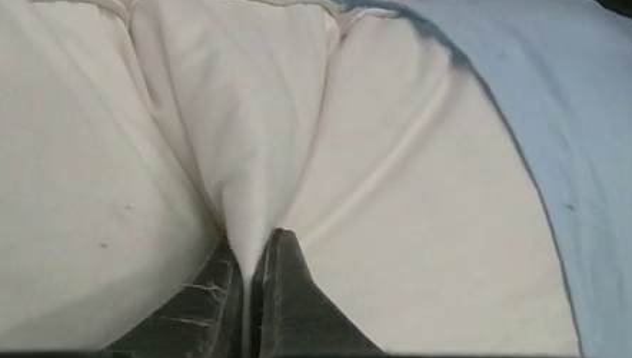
What's the distance from my viewpoint to the surface at x=223, y=121? (in cm) -> The depth is 14.3 centimetres.
Is the surface at x=209, y=3 less than 7.5 centimetres away from where the picture was taken? -> No
Measure how far the surface at x=223, y=121 and the surface at x=362, y=208 are from each other. (in cm) -> Close to 4.7 centimetres.
what's the gap in depth from the surface at x=362, y=208 to the surface at x=606, y=298
(in cm) -> That's about 5.1 centimetres.
how far is the surface at x=209, y=3 from the surface at x=67, y=288 in real life
(in cm) -> Around 8.6 centimetres.
need distance the surface at x=36, y=195 to the surface at x=606, y=298
(in cm) -> My estimate is 18.7 centimetres.
